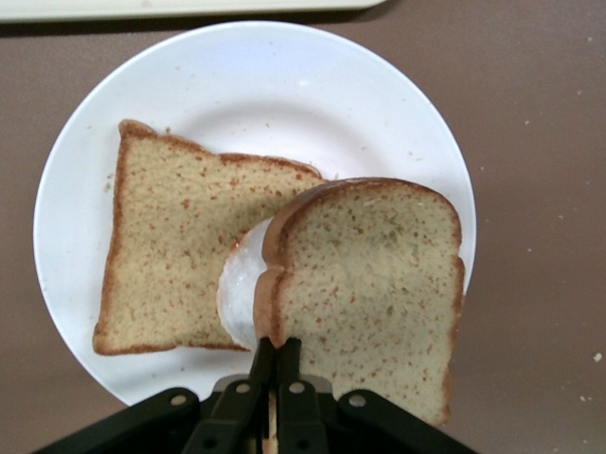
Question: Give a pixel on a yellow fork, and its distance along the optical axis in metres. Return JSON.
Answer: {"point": null, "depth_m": null}

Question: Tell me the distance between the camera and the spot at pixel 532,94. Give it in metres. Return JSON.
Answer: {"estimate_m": 0.222}

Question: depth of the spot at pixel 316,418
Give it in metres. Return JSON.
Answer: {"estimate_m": 0.099}

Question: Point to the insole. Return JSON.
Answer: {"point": null}

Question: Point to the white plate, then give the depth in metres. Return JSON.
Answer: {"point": [257, 77], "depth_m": 0.178}

